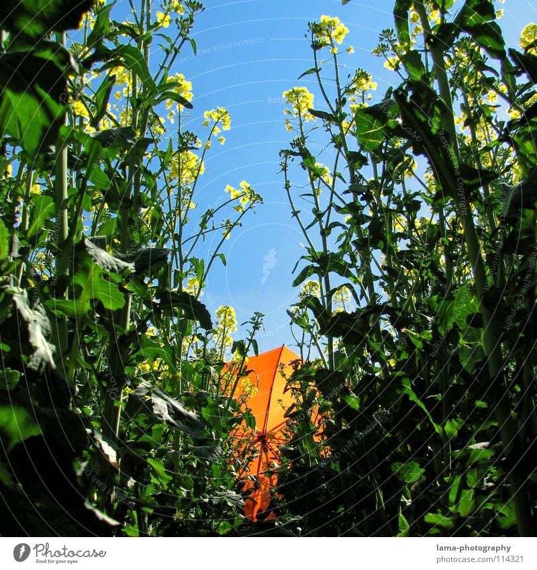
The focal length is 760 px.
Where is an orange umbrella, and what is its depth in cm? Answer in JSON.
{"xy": [267, 424], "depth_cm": 397.4}
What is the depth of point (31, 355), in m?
1.49
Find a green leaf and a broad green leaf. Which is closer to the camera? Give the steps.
Green leaf: at (35, 330), depth ≈ 150.8 cm
Broad green leaf: at (167, 409), depth ≈ 175.8 cm
Comparison: 150.8 < 175.8
Answer: green leaf
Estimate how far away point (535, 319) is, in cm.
181.1
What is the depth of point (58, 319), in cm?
174.4
